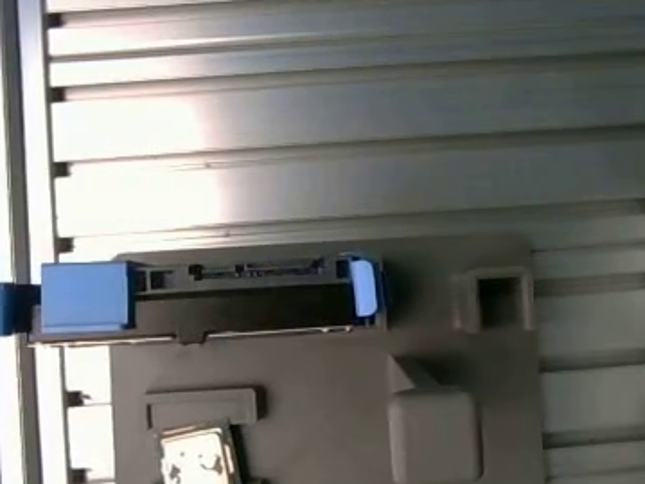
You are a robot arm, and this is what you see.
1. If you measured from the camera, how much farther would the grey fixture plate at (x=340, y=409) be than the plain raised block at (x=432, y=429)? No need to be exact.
The grey fixture plate at (x=340, y=409) is farther by 14 centimetres.
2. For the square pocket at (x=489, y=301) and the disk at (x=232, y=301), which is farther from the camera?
The more distant is the square pocket.
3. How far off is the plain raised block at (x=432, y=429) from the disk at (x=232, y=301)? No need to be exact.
7 centimetres
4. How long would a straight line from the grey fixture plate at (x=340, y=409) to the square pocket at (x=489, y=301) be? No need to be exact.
It's about 9 centimetres.
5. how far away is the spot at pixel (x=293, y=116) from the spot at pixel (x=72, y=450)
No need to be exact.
21 centimetres or so.
